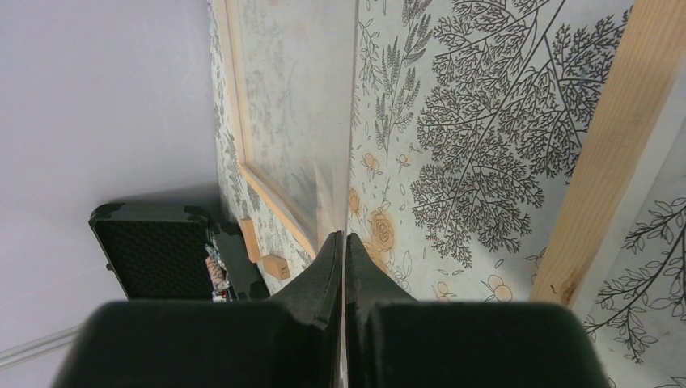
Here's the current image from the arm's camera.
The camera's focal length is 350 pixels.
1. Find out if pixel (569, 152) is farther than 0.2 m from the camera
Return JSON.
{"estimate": false}
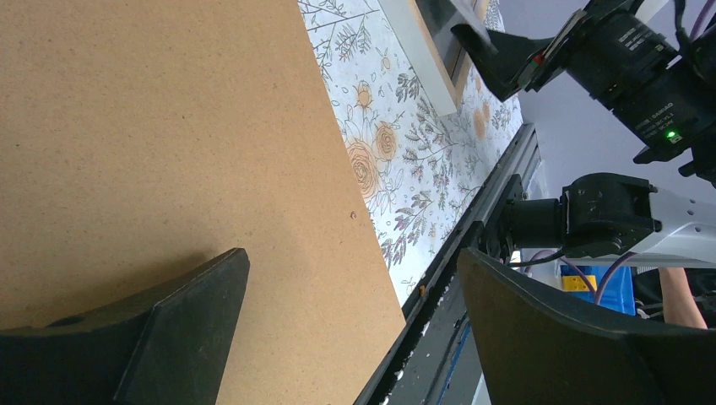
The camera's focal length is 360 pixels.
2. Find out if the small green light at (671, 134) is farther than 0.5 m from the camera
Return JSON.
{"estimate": false}
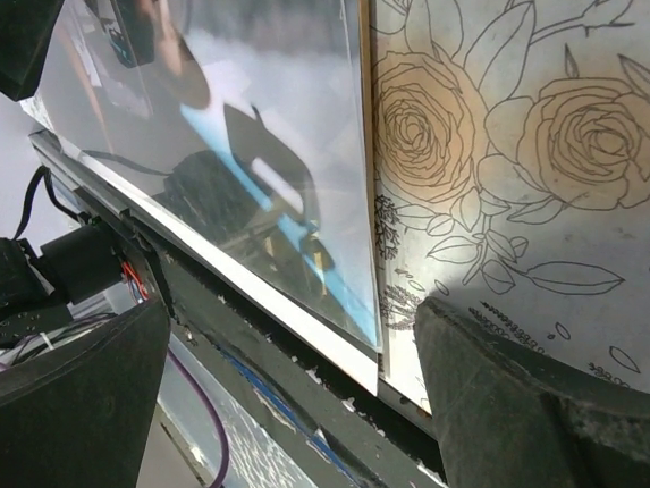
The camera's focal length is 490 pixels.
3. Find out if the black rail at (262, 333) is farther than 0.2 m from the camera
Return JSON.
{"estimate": true}
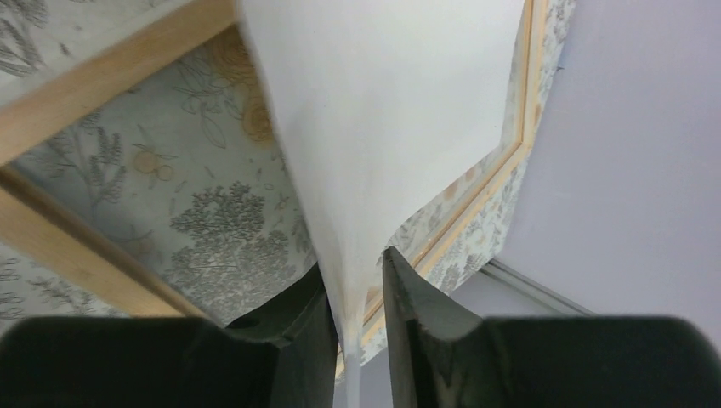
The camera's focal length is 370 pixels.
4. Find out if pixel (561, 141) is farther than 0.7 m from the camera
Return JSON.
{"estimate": false}
